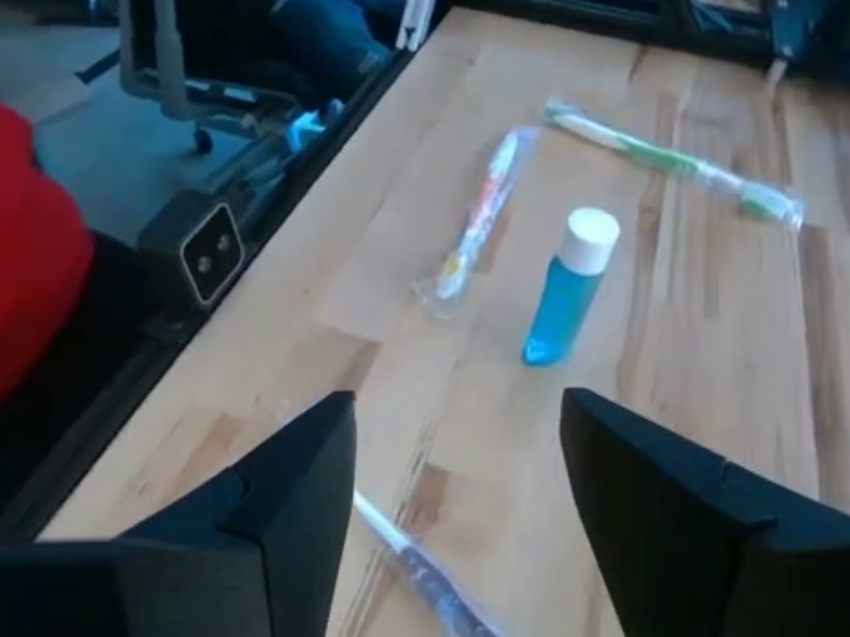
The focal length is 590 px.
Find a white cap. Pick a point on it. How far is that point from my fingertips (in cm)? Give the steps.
Where the fingertips would meet: at (471, 410), depth: about 10.9 cm
White cap: at (592, 226), depth: about 24.9 cm
Ahead = object depth - fingertip depth = 24.9 - 10.9 = 14.0 cm
Right of the fingertips: about 6.5 cm
Down from the fingertips: about -5.3 cm
Total distance = sqrt(ahead^2 + right^2 + down^2) = sqrt(14.0^2 + 6.5^2 + (-5.3)^2) = 16.3 cm
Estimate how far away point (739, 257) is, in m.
0.372
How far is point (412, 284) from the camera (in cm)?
34.4
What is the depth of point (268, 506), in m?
0.064
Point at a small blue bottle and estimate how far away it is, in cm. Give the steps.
Pixel: (576, 270)
Opposite edges: (547, 280), (593, 298)
Size in the image = sqrt((593 - 547)^2 + (298 - 280)^2) = 49 px
Actual size: about 2.3 cm
Distance from the camera = focal length * actual size / size in the image = 590 * 2.3 / 49 = 27.7 cm
